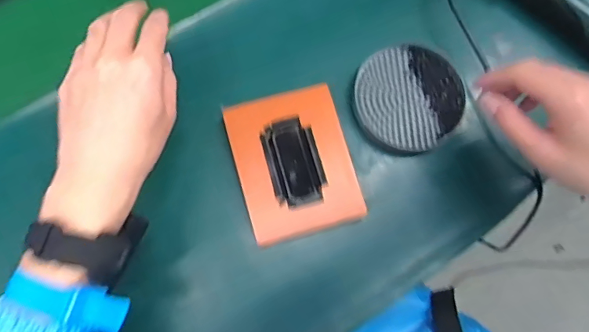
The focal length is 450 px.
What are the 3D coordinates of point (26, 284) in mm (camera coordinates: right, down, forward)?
(-171, 76, 286)

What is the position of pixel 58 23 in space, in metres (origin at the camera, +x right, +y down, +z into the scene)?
(-0.241, -0.145, 0.456)

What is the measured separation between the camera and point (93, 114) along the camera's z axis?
1.016 feet

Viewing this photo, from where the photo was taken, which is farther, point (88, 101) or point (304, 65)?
point (304, 65)

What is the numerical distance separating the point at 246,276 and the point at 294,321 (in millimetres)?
67

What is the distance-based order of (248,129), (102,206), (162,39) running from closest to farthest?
(102,206) < (162,39) < (248,129)

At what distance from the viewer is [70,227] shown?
0.29 m

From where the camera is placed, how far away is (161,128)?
33.9 centimetres

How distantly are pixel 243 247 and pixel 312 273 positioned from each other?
0.08 metres

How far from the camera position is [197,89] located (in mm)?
449

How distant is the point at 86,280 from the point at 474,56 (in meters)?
0.41

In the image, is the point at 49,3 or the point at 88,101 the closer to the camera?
the point at 88,101

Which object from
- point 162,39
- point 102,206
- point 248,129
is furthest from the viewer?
point 248,129

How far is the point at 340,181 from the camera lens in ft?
1.43

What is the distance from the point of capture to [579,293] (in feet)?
3.45

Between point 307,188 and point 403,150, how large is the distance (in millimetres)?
104

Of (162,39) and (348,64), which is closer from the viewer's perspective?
(162,39)

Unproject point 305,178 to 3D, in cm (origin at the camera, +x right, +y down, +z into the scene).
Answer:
(1.1, 1.2, 44.4)

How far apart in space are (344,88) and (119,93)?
25.9 centimetres

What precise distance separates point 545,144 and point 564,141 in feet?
0.04

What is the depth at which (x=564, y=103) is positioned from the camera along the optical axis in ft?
1.08

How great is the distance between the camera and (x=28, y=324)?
10.80 inches

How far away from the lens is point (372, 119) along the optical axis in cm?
45.8
